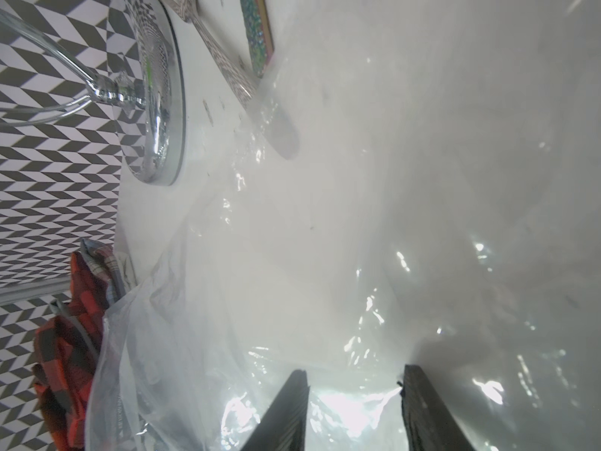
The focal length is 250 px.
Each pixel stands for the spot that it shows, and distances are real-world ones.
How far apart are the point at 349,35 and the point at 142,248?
349 millimetres

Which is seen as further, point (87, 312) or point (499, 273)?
point (87, 312)

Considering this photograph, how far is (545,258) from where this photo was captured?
5.9 centimetres

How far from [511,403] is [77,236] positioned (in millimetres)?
796

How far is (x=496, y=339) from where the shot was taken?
6.9 centimetres

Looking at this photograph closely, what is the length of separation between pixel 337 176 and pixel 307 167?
1.9cm

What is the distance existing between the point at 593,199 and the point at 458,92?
42mm

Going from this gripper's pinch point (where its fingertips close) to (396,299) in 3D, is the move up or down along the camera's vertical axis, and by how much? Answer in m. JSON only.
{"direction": "up", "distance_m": 0.027}

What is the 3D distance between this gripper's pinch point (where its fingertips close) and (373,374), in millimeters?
20

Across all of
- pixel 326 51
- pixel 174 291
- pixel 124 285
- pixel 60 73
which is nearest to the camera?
pixel 326 51

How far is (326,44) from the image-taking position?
10.1 centimetres

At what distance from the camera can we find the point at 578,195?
0.053m

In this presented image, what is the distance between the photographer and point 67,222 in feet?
1.873

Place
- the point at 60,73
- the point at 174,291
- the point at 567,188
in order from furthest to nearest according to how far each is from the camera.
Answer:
1. the point at 60,73
2. the point at 174,291
3. the point at 567,188

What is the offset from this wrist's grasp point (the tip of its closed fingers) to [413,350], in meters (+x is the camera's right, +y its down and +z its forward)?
(0.027, -0.010, -0.003)

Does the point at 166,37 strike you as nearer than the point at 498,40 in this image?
No

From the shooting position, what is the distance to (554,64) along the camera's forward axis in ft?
0.178

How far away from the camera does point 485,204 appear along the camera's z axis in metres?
0.068

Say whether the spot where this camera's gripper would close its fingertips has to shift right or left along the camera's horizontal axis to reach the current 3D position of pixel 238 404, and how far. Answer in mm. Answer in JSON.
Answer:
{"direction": "left", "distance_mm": 60}

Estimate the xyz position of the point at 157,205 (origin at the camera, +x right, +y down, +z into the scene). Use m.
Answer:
(-0.152, -0.020, 0.293)

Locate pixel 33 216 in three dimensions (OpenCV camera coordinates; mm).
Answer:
(-484, -15, 522)

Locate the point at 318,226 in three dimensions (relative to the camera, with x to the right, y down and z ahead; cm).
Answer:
(0.9, 0.1, 11.7)

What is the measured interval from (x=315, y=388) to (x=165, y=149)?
20.6 cm

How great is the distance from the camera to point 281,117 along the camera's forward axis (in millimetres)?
126

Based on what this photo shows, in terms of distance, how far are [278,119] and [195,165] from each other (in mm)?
111

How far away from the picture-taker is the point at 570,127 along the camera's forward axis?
53mm

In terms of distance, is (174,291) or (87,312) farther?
(87,312)
